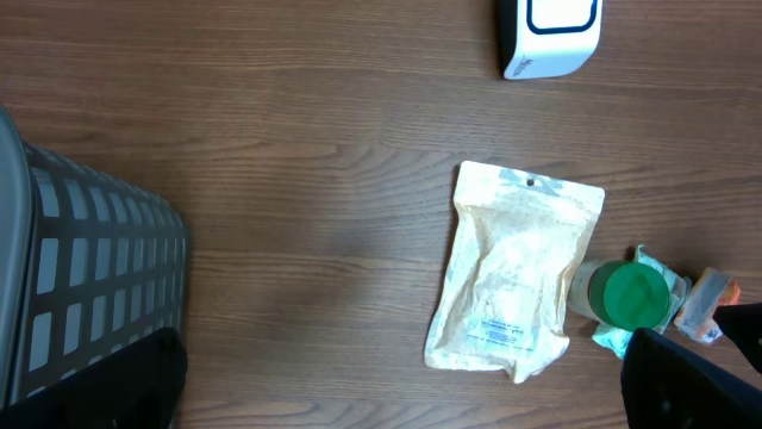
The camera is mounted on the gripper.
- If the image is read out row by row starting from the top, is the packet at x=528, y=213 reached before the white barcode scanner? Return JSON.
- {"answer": "no"}
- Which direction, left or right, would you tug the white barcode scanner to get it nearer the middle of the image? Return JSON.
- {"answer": "left"}
